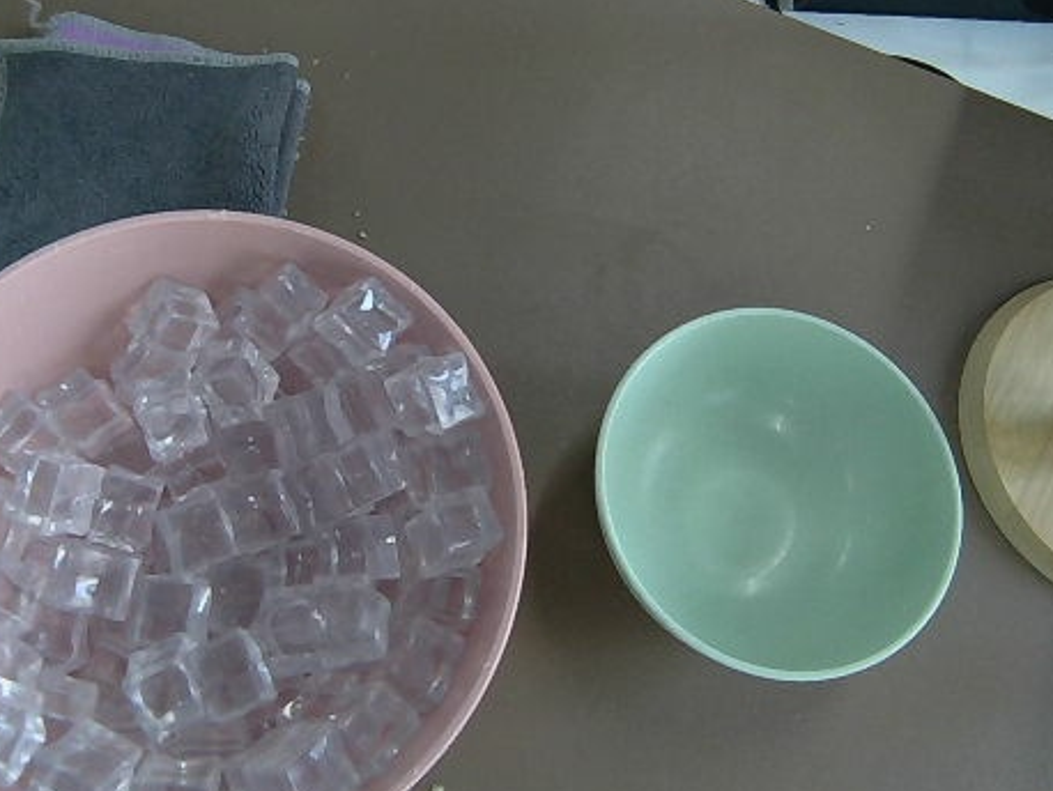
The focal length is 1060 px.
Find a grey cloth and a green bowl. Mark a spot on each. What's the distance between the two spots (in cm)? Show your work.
Grey cloth: pixel (100, 132), depth ≈ 44.7 cm
Green bowl: pixel (780, 484), depth ≈ 42.3 cm
Difference in the image plane ≈ 31.4 cm
Depth difference = 44.7 − 42.3 = 2.4 cm
Straight-line distance = √(difference in the image plane² + depth difference²) = √(31.4² + 2.4²) = 31.5 cm
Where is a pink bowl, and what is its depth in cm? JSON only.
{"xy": [37, 320], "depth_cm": 35.2}
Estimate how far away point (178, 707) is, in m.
0.334
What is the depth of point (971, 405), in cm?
45.3
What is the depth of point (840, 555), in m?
0.407
